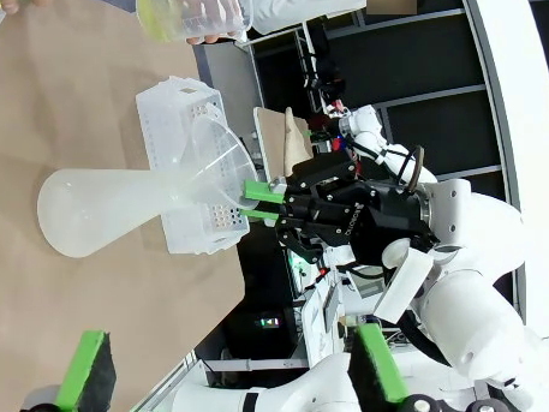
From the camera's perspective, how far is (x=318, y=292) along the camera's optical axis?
2.070 m

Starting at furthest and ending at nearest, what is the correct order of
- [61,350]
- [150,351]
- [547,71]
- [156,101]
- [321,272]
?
[547,71], [321,272], [156,101], [150,351], [61,350]

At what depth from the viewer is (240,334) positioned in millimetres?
2704

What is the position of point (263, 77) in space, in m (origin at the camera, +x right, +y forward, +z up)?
(-0.109, 4.901, 1.491)

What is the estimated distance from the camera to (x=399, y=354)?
4547 millimetres

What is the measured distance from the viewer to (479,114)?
433.0 centimetres

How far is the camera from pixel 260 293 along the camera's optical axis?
197.8 centimetres

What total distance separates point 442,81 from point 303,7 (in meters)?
2.752

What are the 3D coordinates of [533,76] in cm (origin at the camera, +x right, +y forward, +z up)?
(277.2, 390.4, 137.1)

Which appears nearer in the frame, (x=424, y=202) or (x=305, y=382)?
(x=424, y=202)

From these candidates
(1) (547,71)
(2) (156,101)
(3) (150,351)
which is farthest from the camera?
(1) (547,71)

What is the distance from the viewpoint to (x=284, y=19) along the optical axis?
7.675ft

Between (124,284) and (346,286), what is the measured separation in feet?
8.194

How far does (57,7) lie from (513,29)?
4722 millimetres

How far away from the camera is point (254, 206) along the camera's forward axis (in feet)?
1.371

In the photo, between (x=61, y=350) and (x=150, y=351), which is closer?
(x=61, y=350)

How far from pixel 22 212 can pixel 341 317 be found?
2557 millimetres

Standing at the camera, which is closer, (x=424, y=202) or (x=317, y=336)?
(x=424, y=202)

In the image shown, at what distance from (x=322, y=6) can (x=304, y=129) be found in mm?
728

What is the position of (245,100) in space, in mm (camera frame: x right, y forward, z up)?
(-284, 4353, 1082)

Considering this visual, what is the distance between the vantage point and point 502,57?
13.046 ft

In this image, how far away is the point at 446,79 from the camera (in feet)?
14.410

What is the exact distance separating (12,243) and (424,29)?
191.59 inches
